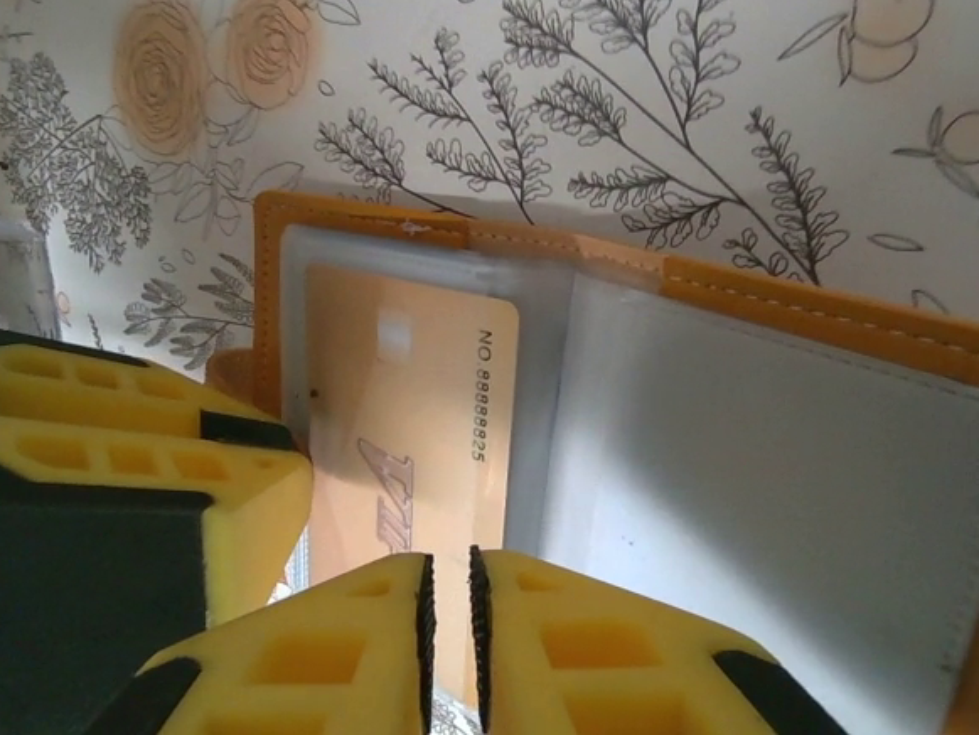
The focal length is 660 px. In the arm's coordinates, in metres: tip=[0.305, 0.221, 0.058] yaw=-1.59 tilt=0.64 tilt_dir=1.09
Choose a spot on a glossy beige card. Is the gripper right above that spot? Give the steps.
Glossy beige card: pixel (411, 359)
Where the gripper would land: (555, 493)
Gap right in the image ≈ -0.026 m
Gap up in the image ≈ 0.023 m
Image right, in the arm's axes = (cos(yaw), sin(yaw)) = (cos(-1.59), sin(-1.59)) = (-0.019, -1.000)
Image up, in the arm's axes = (-sin(yaw), cos(yaw)) = (1.000, -0.019)
Move = gap right × image right + gap up × image up = -0.026 × (-0.019, -1.000) + 0.023 × (1.000, -0.019) = (0.023, 0.026) m
Goal = tip + move = (0.305, 0.221) + (0.023, 0.026) = (0.328, 0.247) m
Length of the move = √(0.023² + 0.026²) = 0.035 m
Lined up (within 0.02 m)? 0.035 ≥ 0.02, so no
